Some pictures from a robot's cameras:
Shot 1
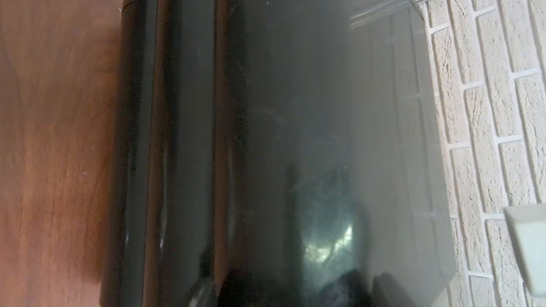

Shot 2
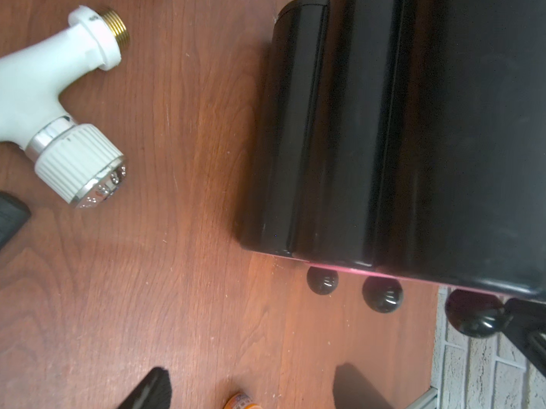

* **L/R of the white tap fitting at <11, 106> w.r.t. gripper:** left
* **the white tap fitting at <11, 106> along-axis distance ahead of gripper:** 0.064 m
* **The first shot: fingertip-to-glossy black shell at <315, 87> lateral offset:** right 0.006 m
